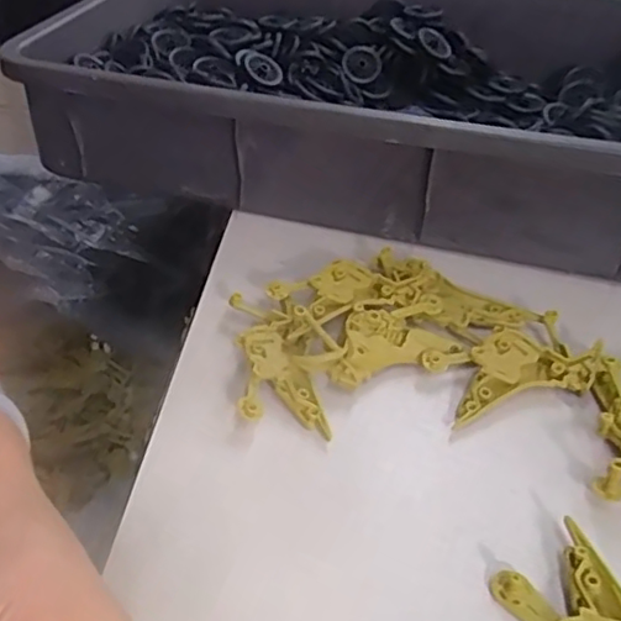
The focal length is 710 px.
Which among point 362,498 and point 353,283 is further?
point 353,283

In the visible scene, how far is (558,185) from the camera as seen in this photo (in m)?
0.432

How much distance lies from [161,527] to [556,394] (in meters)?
0.221

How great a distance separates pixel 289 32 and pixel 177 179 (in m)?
0.219

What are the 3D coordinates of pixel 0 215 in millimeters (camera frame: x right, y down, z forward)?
(-335, -103, 727)

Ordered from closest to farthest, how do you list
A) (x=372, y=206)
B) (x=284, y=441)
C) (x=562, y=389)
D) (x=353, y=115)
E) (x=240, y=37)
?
(x=284, y=441)
(x=562, y=389)
(x=353, y=115)
(x=372, y=206)
(x=240, y=37)

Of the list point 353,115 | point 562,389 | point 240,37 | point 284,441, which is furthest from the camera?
point 240,37

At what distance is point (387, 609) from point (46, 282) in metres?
0.567

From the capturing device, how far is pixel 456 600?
306 millimetres

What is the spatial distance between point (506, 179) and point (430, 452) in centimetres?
17.6

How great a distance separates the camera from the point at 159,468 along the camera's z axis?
1.107ft

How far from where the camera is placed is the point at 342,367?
381mm

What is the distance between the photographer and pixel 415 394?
39.7 centimetres

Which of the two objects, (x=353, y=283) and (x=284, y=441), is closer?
(x=284, y=441)

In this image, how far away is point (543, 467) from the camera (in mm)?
361

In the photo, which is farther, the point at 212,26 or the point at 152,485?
the point at 212,26

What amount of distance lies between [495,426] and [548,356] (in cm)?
5.7

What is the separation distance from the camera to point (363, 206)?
48.5 cm

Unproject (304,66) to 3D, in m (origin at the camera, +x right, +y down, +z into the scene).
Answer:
(-0.008, -0.216, 0.624)

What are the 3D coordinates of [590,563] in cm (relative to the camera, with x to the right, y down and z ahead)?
(11.3, 10.4, 31.2)

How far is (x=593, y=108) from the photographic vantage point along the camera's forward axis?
1.972 feet

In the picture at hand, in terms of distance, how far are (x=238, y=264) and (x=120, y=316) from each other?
1.293 ft

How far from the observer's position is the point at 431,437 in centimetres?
37.0
